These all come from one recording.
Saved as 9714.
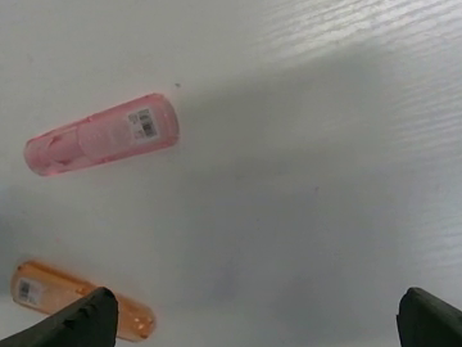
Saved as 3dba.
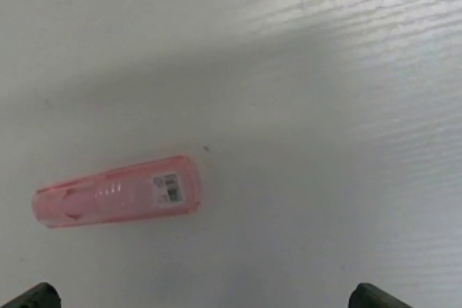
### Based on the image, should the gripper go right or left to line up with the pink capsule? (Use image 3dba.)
left

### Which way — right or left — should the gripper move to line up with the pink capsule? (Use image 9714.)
left

